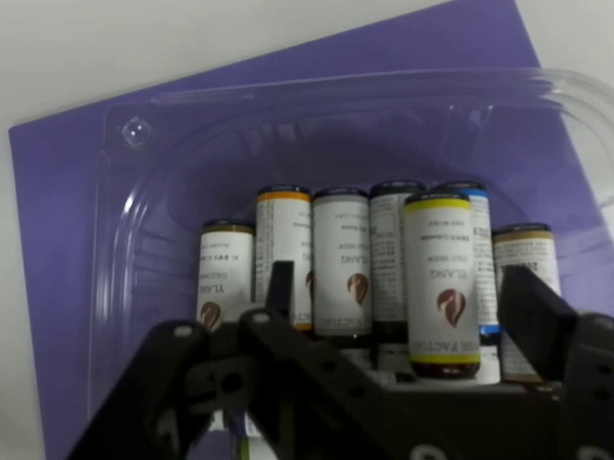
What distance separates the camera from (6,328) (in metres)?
0.221

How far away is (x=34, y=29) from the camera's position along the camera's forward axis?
0.253 meters

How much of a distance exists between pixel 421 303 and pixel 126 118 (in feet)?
0.560

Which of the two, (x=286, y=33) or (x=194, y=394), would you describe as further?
(x=286, y=33)

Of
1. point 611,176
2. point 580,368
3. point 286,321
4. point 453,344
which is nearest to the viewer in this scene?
point 580,368

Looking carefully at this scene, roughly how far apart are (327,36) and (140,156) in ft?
0.362

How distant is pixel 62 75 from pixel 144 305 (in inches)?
5.11

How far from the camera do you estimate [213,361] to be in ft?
0.359

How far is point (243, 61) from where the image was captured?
237mm

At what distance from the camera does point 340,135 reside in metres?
0.223

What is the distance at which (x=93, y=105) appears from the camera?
0.240 metres

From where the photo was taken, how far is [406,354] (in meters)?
0.172

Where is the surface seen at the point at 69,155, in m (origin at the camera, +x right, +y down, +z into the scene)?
(-0.118, -0.037, 0.236)

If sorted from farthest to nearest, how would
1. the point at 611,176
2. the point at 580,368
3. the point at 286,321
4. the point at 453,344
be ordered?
1. the point at 611,176
2. the point at 453,344
3. the point at 286,321
4. the point at 580,368

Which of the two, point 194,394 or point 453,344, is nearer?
point 194,394

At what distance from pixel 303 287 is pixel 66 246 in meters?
0.120

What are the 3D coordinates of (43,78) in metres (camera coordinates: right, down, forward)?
(-0.137, -0.079, 0.247)

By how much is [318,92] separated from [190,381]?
0.166m

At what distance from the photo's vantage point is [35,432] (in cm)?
21.0

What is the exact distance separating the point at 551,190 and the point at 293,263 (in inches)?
4.93

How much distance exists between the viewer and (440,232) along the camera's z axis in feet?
0.533

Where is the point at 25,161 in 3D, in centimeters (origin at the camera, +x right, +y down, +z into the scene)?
(-14.1, -3.4, 23.8)

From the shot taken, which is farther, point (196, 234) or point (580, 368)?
point (196, 234)
